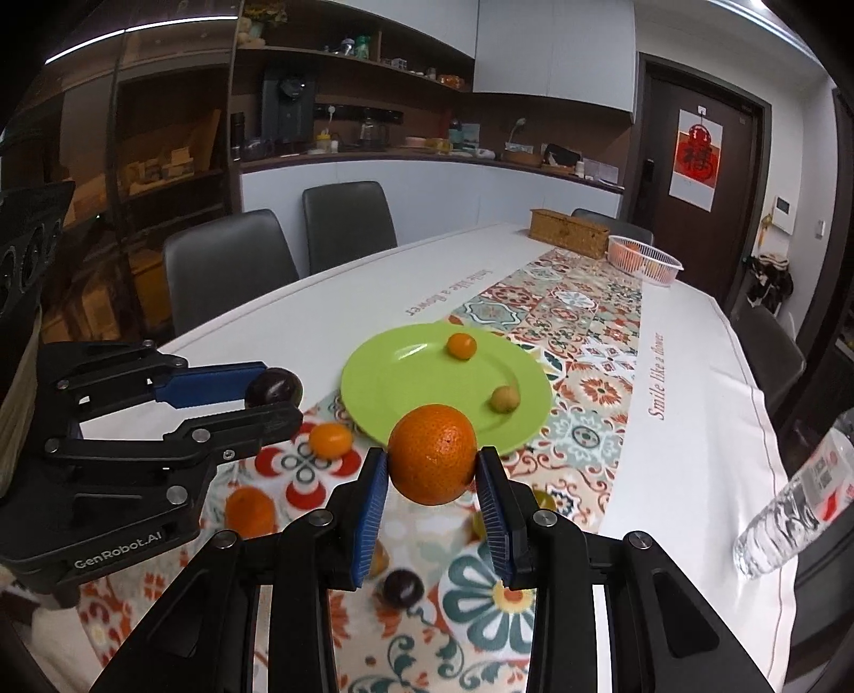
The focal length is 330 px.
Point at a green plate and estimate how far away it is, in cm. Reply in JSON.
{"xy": [404, 369], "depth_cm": 37.4}
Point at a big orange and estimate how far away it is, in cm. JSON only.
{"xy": [431, 443], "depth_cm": 11.2}
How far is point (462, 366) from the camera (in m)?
0.385
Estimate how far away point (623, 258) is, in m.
0.808
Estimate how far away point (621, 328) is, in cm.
51.9
